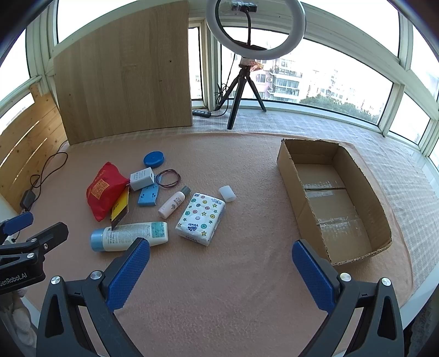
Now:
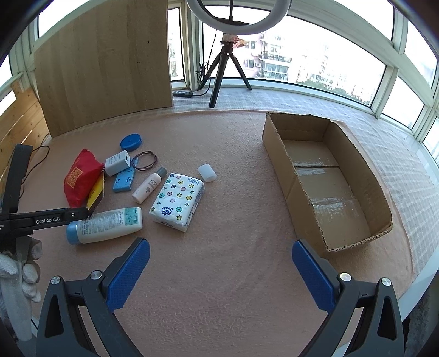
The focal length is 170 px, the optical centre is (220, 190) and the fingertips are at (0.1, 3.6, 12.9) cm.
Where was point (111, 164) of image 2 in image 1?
[136, 180]
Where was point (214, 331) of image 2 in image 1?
[229, 333]
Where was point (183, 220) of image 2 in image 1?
[207, 236]
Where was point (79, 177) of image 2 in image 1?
[105, 190]
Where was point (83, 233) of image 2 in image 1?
[109, 242]
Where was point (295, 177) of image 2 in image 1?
[305, 199]
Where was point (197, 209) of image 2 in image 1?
[218, 226]
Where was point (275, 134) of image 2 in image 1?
[289, 160]
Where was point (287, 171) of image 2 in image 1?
[299, 194]
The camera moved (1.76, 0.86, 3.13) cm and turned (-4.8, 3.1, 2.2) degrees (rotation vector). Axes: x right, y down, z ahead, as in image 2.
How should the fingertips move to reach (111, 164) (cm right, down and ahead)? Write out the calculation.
Same point in image 1: (136, 180)
Lens distortion: too large to triangulate
Depth ~ 26.0 cm
Right of the camera ~ -19.8 cm
Down from the camera ~ -4.7 cm
From the fingertips = (right, down, depth) - fingertips = (-19.8, -4.7, 26.0) - (0.1, 3.6, 12.9) = (-19.9, -8.3, 13.1) cm
Between the fingers? no
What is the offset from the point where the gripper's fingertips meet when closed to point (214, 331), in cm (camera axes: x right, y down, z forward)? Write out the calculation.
Same point in image 1: (229, 333)
Lens distortion: too large to triangulate
Depth ~ 14.9 cm
Right of the camera ~ -0.7 cm
Down from the camera ~ 16.5 cm
From the fingertips = (right, down, depth) - fingertips = (-0.7, 16.5, 14.9) - (0.1, 3.6, 12.9) = (-0.8, 12.9, 2.0) cm
Between the fingers? no
